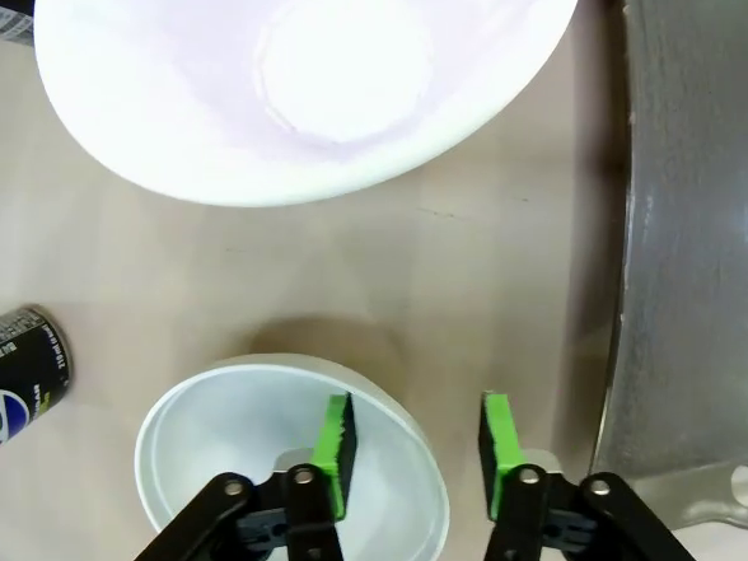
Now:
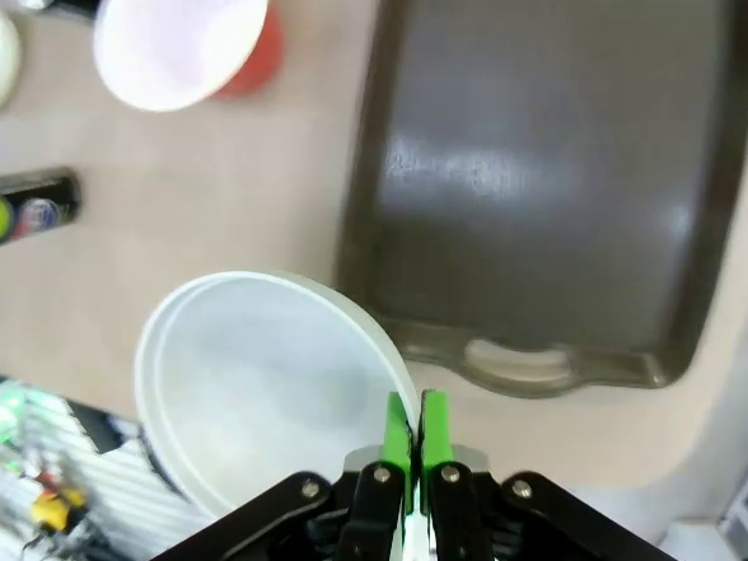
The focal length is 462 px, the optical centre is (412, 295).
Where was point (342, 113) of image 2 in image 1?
[567, 164]
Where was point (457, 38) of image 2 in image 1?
[711, 36]
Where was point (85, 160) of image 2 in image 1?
[62, 295]
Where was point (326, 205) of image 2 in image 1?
[552, 332]
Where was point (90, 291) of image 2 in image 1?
[122, 504]
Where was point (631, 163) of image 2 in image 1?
out of view
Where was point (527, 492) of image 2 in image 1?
on the gripper
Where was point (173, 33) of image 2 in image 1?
out of view
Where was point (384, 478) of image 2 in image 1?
on the gripper
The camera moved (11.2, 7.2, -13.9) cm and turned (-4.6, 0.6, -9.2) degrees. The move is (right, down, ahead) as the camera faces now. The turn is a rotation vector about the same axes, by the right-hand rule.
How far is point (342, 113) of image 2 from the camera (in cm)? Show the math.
Same point in image 1: (567, 164)
Lens distortion: too large to triangulate
Depth by eye ≈ 29.8 cm
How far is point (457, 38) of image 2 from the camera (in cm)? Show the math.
Same point in image 1: (711, 36)
Lens distortion: too large to triangulate
Depth by eye ≈ 27.7 cm
